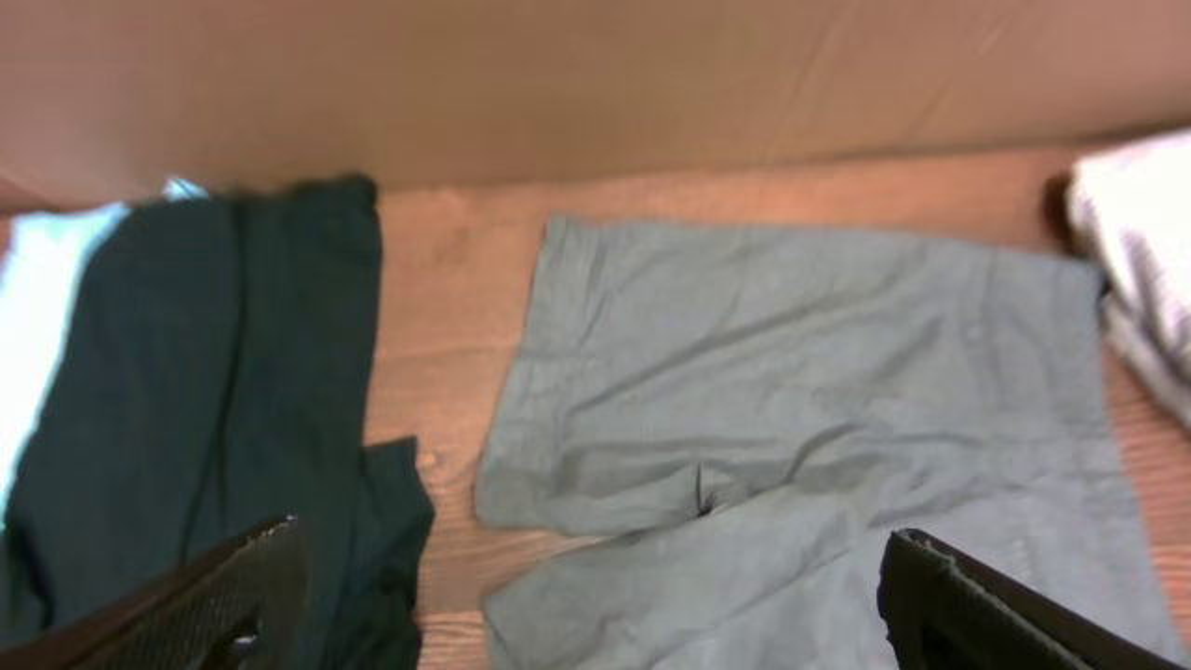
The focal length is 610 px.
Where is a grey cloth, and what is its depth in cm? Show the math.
Location: (795, 389)
Edge pixels: (488, 444), (1113, 444)
Size in pixels = 1113 - 488 = 625 px
Physical size ≈ 53.1 cm
Depth = focal length * physical size / size in pixels = 610 * 53.1 / 625 = 51.8 cm
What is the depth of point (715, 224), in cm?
57.4
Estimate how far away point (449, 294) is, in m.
0.545
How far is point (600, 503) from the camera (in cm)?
48.6
